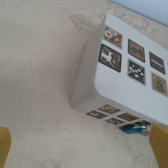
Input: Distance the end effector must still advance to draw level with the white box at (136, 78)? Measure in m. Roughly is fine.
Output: 0.13
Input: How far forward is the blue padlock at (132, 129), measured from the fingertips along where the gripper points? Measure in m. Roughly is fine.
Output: 0.11
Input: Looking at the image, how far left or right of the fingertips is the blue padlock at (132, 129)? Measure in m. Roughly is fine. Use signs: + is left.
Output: -0.09
